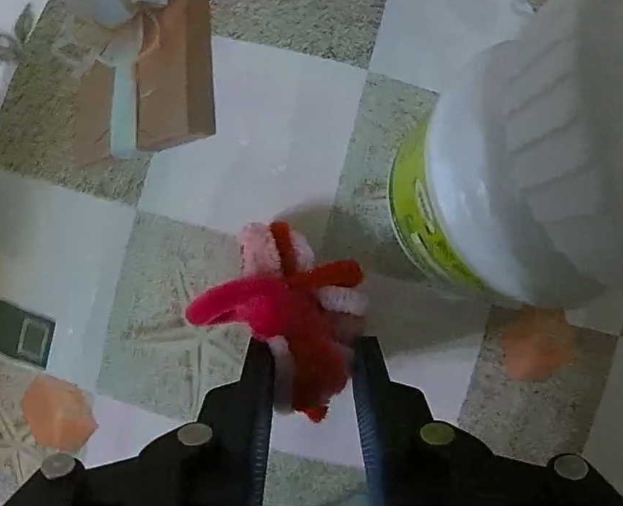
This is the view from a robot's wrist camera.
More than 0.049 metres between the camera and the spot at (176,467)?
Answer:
yes
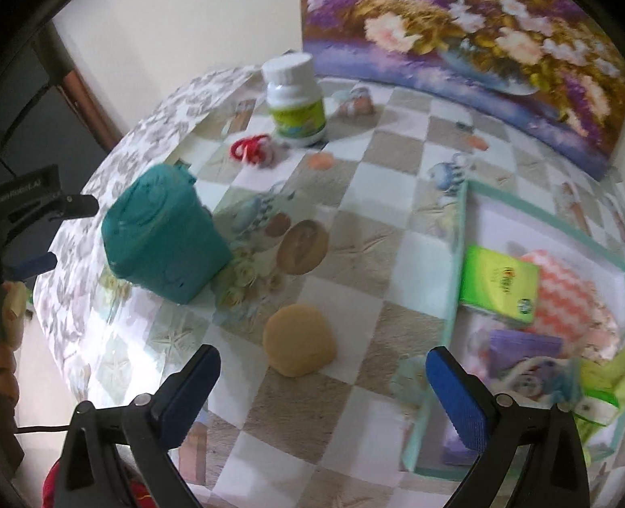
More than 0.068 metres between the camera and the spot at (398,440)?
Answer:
yes
